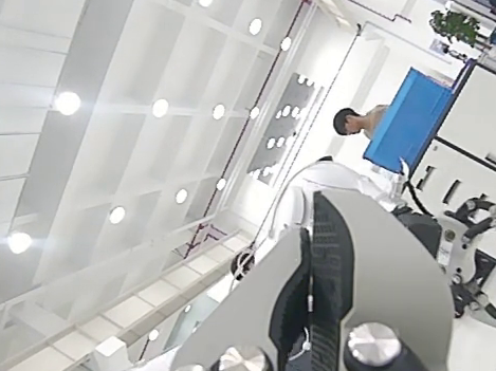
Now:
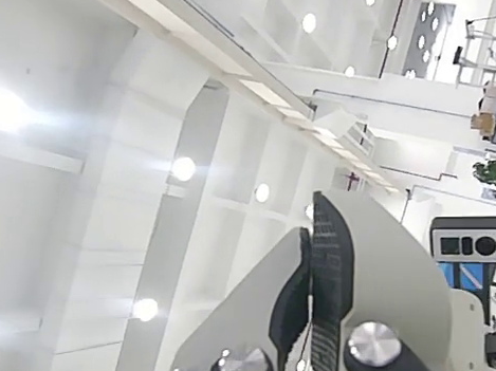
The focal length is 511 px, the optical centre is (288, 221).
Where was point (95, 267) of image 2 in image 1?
[15, 48]
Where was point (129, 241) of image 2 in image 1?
[55, 24]
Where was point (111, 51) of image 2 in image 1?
out of view
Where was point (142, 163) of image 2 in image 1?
out of view
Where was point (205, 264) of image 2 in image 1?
[136, 65]
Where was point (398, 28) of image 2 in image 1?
out of view
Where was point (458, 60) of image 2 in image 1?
out of view
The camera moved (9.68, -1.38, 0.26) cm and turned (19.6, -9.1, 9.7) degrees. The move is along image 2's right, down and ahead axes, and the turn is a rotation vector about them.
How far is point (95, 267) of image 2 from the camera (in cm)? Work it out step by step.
Same point in image 1: (15, 48)
Lens distortion: too large to triangulate
Estimated depth ≈ 411.1 cm
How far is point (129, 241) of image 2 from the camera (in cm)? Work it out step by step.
Same point in image 1: (55, 24)
Lens distortion: too large to triangulate
Estimated depth ≈ 434.7 cm
